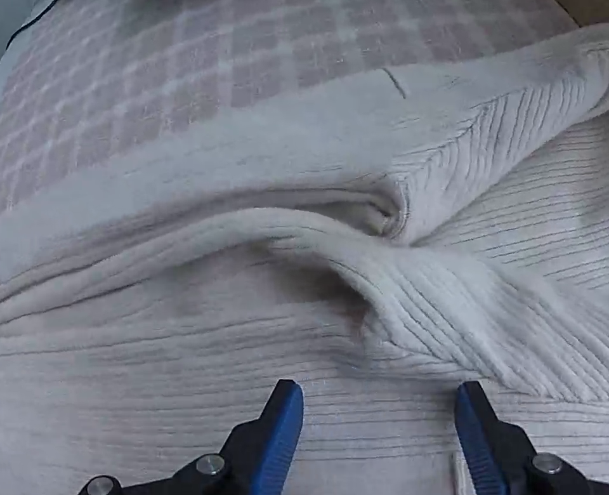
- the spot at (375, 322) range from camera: 12 cm
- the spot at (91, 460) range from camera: 14 cm
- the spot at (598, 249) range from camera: 12 cm
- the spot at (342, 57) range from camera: 20 cm
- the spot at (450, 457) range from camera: 11 cm
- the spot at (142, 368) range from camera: 15 cm
